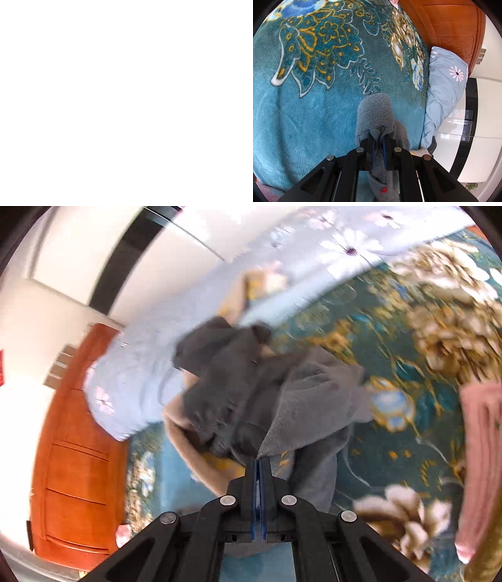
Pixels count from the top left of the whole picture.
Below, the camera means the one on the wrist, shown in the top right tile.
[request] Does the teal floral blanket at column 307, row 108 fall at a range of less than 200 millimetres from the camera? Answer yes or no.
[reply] yes
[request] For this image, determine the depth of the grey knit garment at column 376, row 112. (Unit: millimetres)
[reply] 117 millimetres
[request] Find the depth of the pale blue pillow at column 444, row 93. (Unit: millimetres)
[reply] 523 millimetres
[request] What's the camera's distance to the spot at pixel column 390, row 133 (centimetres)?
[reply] 11.5 centimetres
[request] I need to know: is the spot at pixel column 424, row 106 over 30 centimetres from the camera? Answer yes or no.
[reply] yes
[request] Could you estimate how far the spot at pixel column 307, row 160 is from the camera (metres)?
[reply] 0.089 metres
